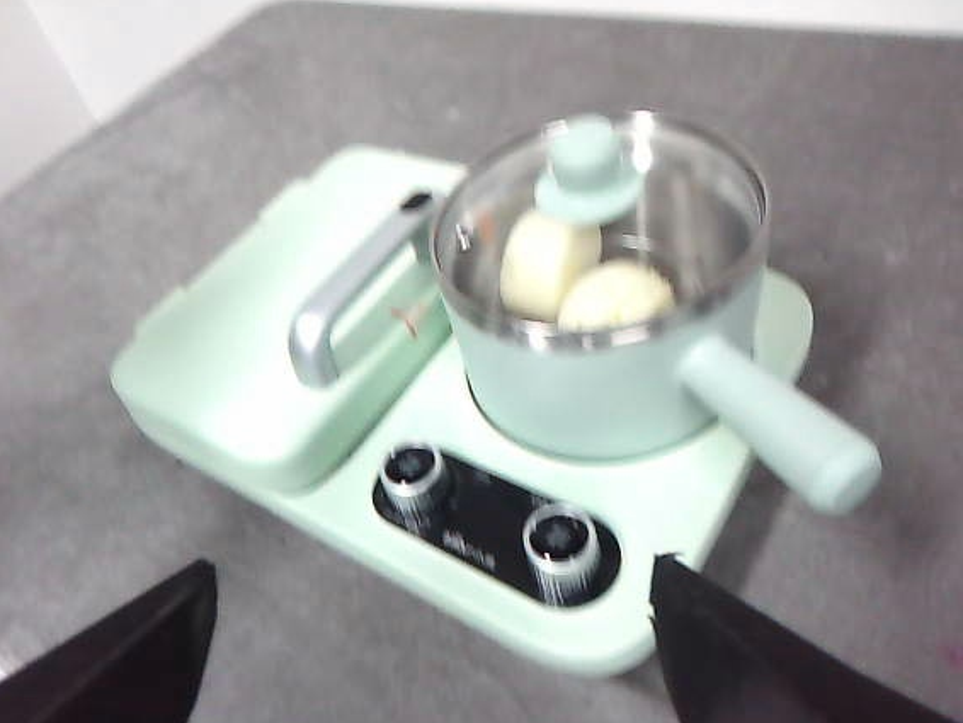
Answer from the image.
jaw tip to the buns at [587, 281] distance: 277 mm
